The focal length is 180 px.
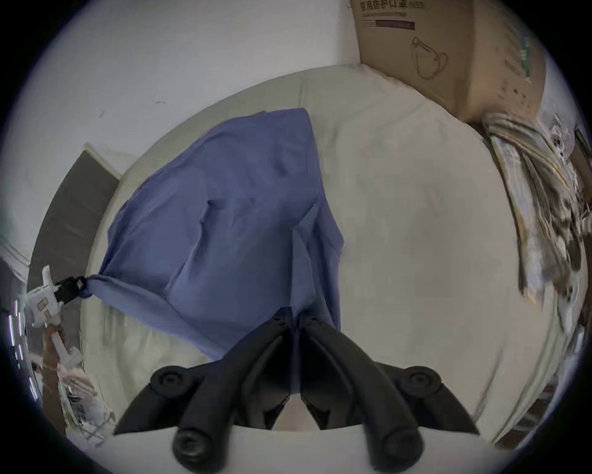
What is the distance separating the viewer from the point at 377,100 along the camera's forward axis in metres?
0.28

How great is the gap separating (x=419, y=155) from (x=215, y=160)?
0.33 metres

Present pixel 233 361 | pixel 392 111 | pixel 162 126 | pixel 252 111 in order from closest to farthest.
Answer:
1. pixel 233 361
2. pixel 392 111
3. pixel 252 111
4. pixel 162 126

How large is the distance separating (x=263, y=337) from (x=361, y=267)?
0.362 feet

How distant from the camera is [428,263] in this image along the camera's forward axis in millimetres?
136

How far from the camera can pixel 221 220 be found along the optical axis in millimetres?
224

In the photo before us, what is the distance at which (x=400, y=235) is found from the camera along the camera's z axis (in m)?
0.15

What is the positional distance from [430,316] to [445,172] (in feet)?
0.61

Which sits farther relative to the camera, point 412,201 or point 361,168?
point 361,168

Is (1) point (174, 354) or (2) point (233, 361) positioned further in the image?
(1) point (174, 354)

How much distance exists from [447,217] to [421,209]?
35mm

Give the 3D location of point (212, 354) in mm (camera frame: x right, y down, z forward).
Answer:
(-91, 128, 150)

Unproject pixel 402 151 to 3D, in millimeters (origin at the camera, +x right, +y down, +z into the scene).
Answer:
(151, -122, 200)

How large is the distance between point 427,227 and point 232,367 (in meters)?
0.20

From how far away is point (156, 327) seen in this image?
0.17m

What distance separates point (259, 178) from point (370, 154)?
0.512 ft

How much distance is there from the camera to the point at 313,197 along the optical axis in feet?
0.65

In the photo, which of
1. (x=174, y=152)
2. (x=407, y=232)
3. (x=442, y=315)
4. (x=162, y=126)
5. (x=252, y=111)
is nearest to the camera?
(x=442, y=315)

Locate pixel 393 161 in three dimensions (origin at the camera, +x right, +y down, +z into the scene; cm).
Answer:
(12.9, -10.0, 19.5)

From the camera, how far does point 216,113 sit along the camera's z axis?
1.570ft

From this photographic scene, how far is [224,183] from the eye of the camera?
0.25m

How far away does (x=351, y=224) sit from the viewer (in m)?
0.17

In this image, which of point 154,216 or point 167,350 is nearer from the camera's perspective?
point 167,350
